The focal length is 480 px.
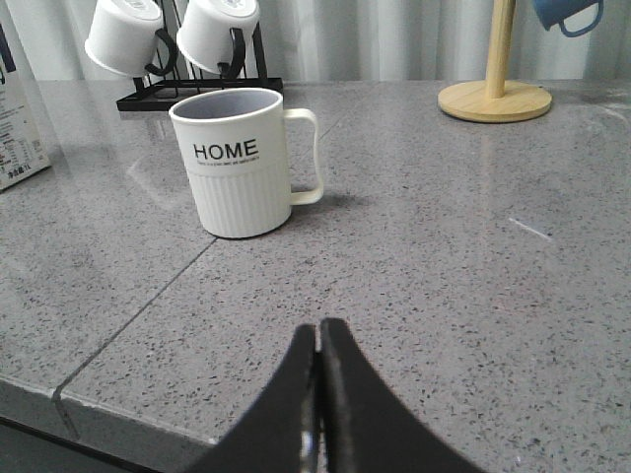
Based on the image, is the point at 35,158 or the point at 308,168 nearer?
the point at 308,168

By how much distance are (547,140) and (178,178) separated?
0.37 m

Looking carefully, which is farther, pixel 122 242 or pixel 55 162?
pixel 55 162

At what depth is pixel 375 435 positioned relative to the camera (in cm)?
6.9

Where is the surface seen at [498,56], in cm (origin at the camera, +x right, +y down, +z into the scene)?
(21.0, -19.1, 55.5)

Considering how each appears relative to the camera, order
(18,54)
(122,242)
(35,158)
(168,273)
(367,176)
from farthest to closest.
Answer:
(18,54)
(35,158)
(367,176)
(122,242)
(168,273)

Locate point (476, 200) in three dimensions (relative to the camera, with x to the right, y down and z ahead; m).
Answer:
(0.132, -0.020, 0.393)

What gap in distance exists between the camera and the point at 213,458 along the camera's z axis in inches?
2.54

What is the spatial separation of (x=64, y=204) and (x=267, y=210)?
22.0cm

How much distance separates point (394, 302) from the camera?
29.4cm

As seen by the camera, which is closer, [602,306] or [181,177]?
[602,306]

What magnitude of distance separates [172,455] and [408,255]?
18.9 cm

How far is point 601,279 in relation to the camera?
0.29m

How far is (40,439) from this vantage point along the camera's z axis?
27.6cm

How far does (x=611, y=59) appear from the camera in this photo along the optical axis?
68.0 centimetres

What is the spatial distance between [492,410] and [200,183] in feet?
0.79

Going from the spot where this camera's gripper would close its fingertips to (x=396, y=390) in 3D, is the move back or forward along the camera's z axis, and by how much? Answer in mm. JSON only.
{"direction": "forward", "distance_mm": 121}

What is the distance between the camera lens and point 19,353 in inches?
11.25

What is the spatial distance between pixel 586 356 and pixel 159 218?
32.8cm

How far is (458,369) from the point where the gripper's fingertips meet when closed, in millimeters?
152

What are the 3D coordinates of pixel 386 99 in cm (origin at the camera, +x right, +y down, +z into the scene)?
(10.1, -17.1, 65.9)

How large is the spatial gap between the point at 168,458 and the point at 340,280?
142 millimetres

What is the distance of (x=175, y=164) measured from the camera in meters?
0.53

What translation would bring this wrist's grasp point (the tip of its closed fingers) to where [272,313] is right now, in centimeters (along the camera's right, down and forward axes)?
(-2.7, 2.2, 17.9)

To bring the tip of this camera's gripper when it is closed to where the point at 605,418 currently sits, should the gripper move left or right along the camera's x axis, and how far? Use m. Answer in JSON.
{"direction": "right", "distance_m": 0.125}

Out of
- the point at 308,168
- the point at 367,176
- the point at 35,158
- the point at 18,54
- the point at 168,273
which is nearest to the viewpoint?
the point at 168,273

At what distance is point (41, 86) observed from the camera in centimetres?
92.7
